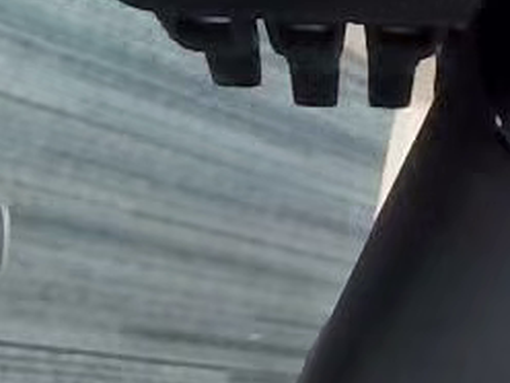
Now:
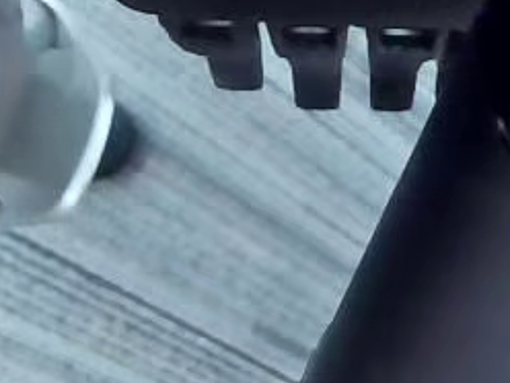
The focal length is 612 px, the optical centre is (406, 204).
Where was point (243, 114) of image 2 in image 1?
[41, 148]
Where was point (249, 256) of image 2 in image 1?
[95, 271]
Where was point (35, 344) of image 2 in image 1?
out of view
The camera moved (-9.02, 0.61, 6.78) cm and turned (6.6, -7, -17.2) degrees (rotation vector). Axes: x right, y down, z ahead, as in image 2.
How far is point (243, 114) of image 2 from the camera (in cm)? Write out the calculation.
Same point in image 1: (41, 148)
Lens distortion: small
Without the rotation = (41, 148) rotated by (-6.6, 7, 17.2) degrees = (159, 132)
Shift in x = 159 − 243 = -84 px
Pixels from centre = 159 − 406 = -247 px
Depth = (focal length × move right − pixels from centre × move ahead) ÷ shift = (612 × (-9.02) − (-247) × 6.78) ÷ (-84) = (-5520.24 − (-1674.66)) ÷ (-84) = -3845.58 ÷ (-84) = 45.8 cm
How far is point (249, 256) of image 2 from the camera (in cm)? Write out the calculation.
Same point in image 1: (95, 271)
Lens distortion: small
Without the rotation = (95, 271) rotated by (-6.6, 7, 17.2) degrees = (165, 256)
Shift in x = 165 − 249 = -84 px
Pixels from centre = 165 − 406 = -241 px
Depth = (focal length × move right − pixels from centre × move ahead) ÷ shift = (612 × (-9.02) − (-241) × 6.78) ÷ (-84) = (-5520.24 − (-1633.98)) ÷ (-84) = -3886.26 ÷ (-84) = 46.3 cm
